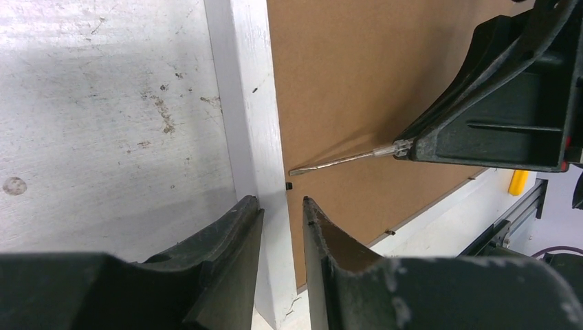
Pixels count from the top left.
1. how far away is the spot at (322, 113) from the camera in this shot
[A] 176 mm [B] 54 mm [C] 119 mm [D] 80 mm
A
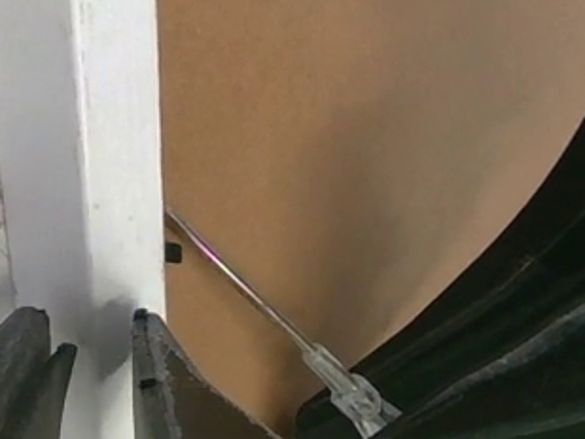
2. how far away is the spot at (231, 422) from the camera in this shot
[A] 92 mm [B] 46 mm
A
